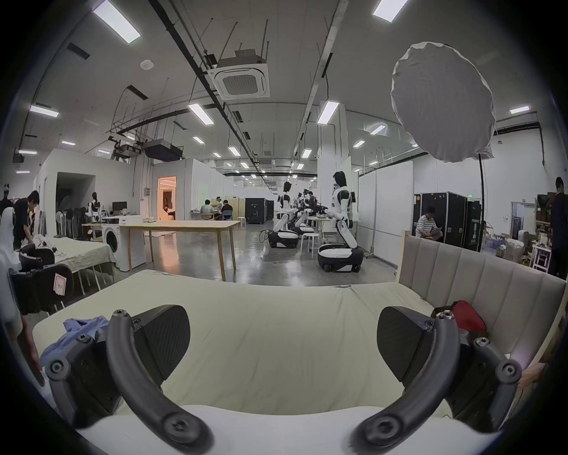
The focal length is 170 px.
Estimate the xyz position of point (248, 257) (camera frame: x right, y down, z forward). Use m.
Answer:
(-0.704, 0.586, 3.197)

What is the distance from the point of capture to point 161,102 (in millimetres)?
3511

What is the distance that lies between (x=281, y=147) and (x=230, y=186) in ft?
11.357

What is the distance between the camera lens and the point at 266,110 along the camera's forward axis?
5893 mm

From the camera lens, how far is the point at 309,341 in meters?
0.551

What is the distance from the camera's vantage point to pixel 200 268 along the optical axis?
2515 millimetres

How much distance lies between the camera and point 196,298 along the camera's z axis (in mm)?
812

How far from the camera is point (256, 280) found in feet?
7.254

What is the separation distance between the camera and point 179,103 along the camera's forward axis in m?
3.904

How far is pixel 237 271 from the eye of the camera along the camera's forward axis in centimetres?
249.8

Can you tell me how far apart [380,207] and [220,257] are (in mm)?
2904

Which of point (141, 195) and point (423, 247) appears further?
point (141, 195)

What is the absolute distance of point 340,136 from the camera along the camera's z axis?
17.875 ft

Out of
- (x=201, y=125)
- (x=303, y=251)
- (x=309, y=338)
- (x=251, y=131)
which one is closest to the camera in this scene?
(x=309, y=338)

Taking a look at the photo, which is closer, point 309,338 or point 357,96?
point 309,338

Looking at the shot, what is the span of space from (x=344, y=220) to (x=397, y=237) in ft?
3.344

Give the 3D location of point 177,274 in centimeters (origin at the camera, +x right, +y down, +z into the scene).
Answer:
(-159.5, 70.0, 214.0)

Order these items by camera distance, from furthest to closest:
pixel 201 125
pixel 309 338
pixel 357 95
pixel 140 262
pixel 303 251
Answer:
pixel 201 125, pixel 357 95, pixel 303 251, pixel 140 262, pixel 309 338

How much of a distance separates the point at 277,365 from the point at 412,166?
2.918 meters

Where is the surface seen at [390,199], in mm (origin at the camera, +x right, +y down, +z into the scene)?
(1907, -502, 2606)

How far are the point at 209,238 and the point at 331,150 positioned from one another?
523.9 cm

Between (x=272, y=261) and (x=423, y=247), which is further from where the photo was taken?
(x=272, y=261)

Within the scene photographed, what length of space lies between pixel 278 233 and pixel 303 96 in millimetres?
4973
